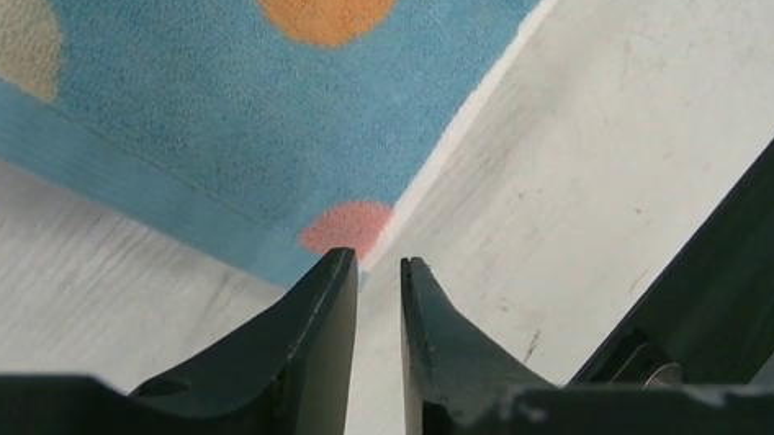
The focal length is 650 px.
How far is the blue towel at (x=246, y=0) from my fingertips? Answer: 0.077m
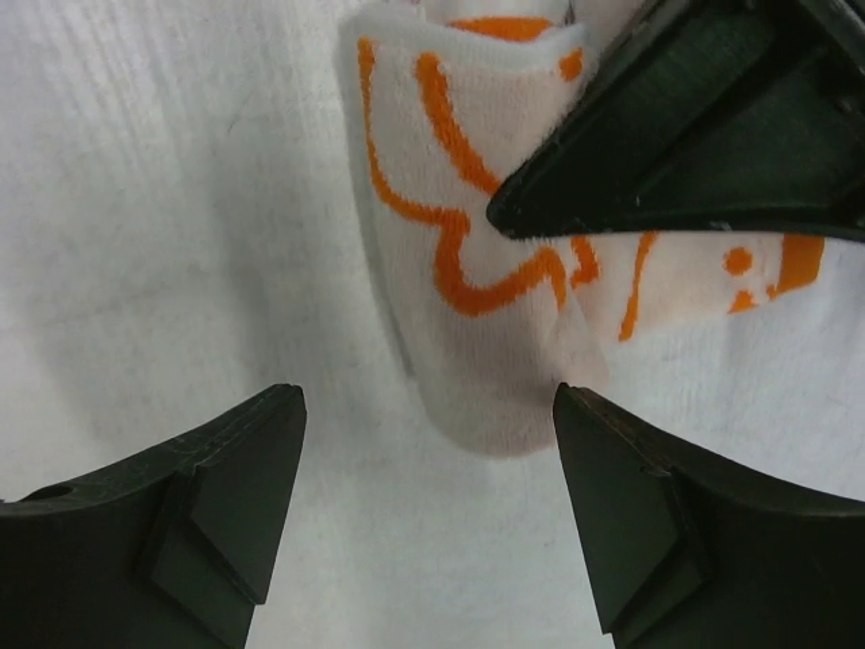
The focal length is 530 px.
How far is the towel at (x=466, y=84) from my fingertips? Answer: 0.080m
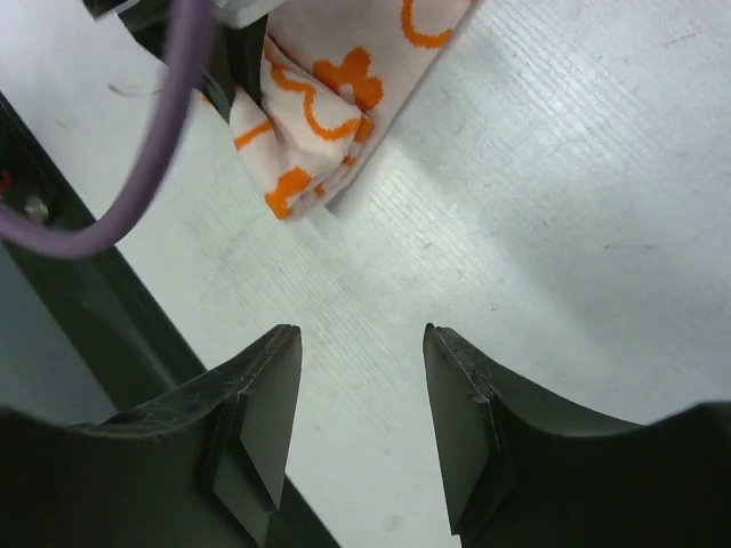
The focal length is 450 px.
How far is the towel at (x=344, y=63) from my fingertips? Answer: 0.193m
